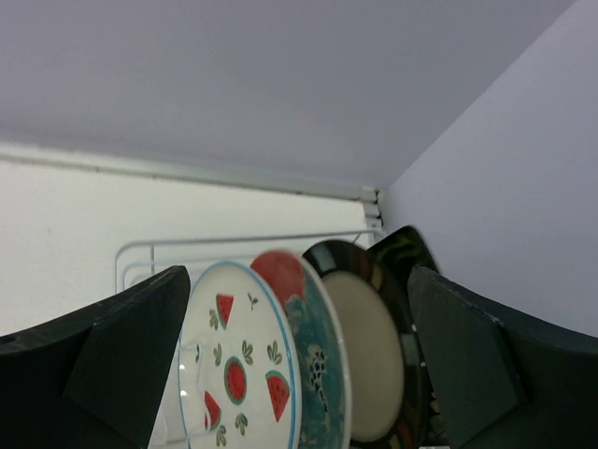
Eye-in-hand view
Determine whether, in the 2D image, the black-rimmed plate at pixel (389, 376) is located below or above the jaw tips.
below
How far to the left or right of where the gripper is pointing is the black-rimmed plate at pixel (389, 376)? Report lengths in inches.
3.1 in to the right
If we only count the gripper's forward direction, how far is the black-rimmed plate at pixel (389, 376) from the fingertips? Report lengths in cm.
roughly 2.4 cm
